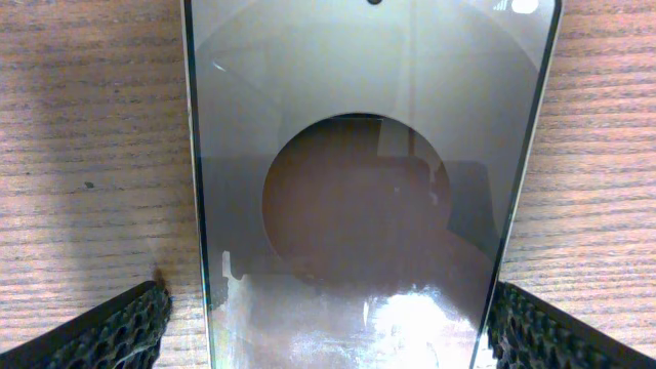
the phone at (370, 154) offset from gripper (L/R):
Right 1.1 cm
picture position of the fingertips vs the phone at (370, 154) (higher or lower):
Lower
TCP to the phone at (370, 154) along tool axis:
0.7 cm
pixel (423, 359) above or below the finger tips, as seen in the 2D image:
Below
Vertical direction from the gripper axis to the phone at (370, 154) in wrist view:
Up
